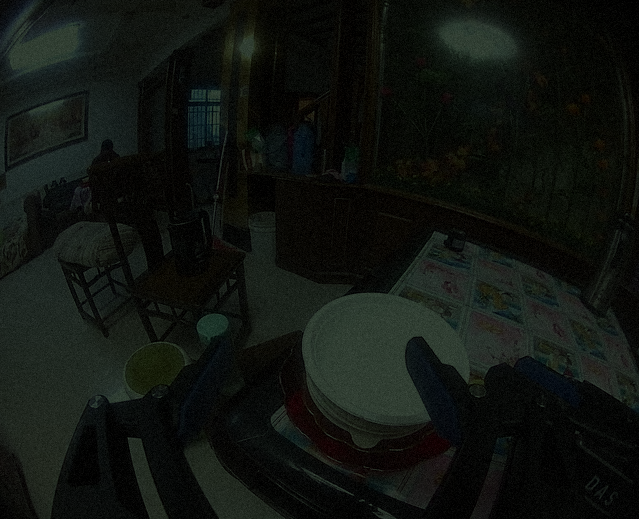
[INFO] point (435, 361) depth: 3.4 inches
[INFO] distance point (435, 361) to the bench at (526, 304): 21.0 inches
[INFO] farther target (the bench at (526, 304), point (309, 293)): point (309, 293)
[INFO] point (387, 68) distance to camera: 46.7 inches
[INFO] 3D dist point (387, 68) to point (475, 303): 58.5 inches
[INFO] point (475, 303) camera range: 16.5 inches
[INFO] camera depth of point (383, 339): 8.7 inches
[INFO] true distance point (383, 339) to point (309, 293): 57.0 inches
